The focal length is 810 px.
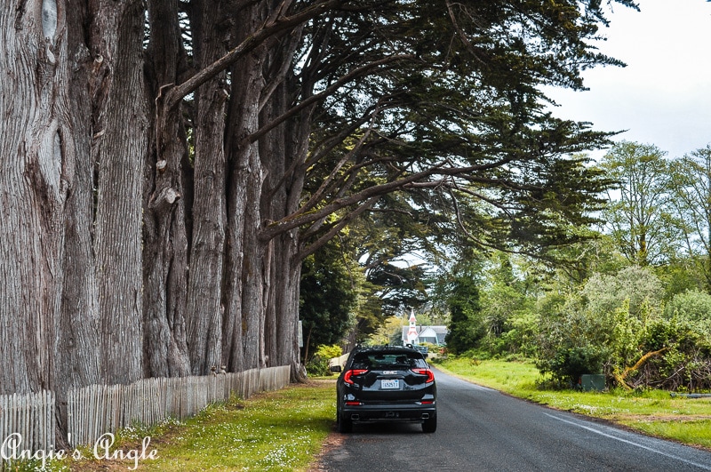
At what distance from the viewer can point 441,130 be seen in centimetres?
2259

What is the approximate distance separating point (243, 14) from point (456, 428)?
12572 mm

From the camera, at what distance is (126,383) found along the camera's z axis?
41.5 ft

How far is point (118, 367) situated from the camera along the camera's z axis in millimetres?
12594

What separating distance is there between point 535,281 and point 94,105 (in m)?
16.3

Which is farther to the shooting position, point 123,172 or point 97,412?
point 123,172

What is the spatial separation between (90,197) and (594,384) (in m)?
17.7

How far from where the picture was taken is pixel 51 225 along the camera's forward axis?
9.07m

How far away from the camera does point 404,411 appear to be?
13961mm

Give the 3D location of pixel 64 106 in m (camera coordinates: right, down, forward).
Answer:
(-3.44, -1.53, 9.55)

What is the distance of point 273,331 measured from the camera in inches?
1147

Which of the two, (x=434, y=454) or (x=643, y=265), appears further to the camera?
(x=643, y=265)

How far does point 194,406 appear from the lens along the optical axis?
1559cm

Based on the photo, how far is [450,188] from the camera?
24.7 m

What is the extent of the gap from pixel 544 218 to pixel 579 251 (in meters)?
9.83

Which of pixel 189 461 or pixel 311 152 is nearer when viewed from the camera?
pixel 189 461

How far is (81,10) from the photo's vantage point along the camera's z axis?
11.2m

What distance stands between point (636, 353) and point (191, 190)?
546 inches

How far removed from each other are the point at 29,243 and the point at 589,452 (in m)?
7.72

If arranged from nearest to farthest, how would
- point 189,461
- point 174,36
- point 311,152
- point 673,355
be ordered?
point 189,461 < point 174,36 < point 673,355 < point 311,152

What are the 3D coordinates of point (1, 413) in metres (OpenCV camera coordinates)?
(-3.37, 1.69, 7.68)

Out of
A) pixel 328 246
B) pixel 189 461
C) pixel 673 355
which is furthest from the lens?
pixel 328 246

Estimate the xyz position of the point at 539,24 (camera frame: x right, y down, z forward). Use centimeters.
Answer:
(324, -373, 1425)
